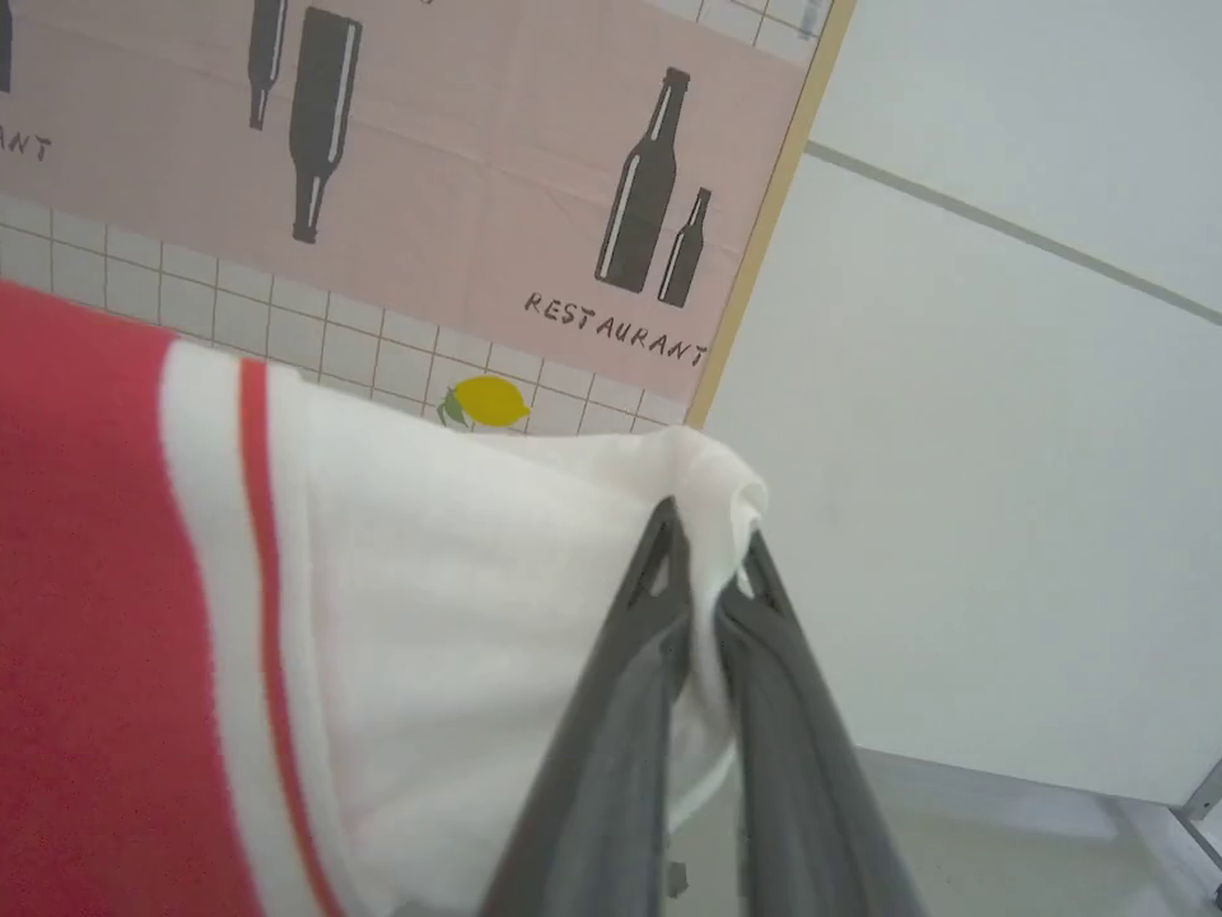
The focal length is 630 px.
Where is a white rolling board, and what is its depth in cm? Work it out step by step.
Location: (1095, 504)
Opposite edges: (939, 762), (1135, 292)
Span in pixels = √((1135 - 939)² + (762 - 292)²) = 509 px
Real span ≈ 78.5 cm
Depth = focal length · real span / span in pixels = 630 · 78.5 / 509 = 97.2 cm
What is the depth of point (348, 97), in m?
0.506
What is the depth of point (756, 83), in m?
0.519
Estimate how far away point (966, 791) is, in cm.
113.0
